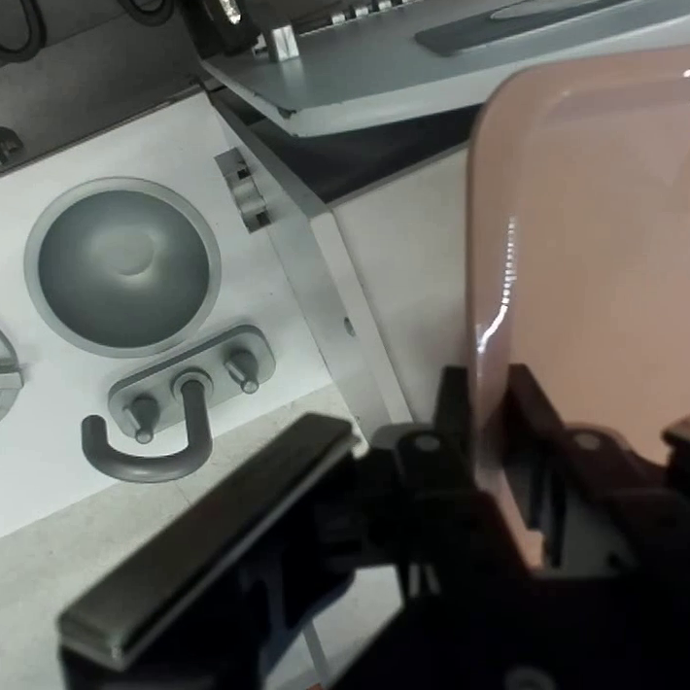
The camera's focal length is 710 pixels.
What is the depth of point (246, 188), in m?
0.474
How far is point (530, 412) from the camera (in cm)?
14.7
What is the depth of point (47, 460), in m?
0.660
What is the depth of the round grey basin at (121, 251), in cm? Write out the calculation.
Real size ≈ 15.8 cm
Edge pixels: (25, 267), (219, 267)
Size in pixels = 219 - 25 = 194 px
Distance = focal length × real size / size in pixels = 710 × 15.8 / 194 = 57.8 cm
